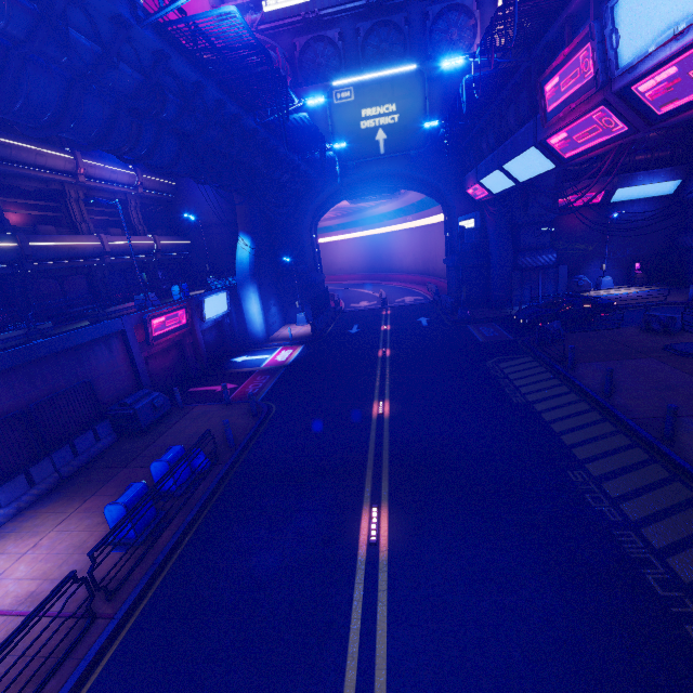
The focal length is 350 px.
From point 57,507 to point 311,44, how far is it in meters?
35.2

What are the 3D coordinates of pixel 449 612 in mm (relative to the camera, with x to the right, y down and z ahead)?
(1890, 4858, 6332)

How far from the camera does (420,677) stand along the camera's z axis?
546cm

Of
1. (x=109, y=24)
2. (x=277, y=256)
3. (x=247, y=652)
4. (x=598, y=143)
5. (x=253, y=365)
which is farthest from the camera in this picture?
(x=277, y=256)

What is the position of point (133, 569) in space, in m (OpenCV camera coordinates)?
(-4.85, 5.07, 7.89)

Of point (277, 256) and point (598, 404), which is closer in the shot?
point (598, 404)

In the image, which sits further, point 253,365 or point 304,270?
point 304,270

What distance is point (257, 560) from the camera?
7973mm

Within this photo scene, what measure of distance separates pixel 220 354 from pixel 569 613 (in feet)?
78.2

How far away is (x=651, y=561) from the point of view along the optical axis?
265 inches

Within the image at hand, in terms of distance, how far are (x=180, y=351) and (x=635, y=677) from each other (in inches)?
857

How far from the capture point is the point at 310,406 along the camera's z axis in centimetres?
1543

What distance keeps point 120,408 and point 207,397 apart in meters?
4.35

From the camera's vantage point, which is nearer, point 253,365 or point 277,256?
point 253,365

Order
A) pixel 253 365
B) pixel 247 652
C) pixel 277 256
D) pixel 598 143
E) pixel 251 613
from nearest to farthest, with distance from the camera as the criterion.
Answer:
pixel 247 652
pixel 251 613
pixel 598 143
pixel 253 365
pixel 277 256

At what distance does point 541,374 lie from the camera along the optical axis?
15.5 m

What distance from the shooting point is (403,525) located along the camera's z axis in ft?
27.5

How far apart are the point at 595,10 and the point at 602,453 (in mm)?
12390

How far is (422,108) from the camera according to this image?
26.4 metres

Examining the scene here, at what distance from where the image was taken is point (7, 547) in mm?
9172

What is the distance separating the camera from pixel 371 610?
6551 mm

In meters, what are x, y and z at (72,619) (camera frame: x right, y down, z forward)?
(-5.51, 5.49, 6.96)

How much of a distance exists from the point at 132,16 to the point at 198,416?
43.5ft
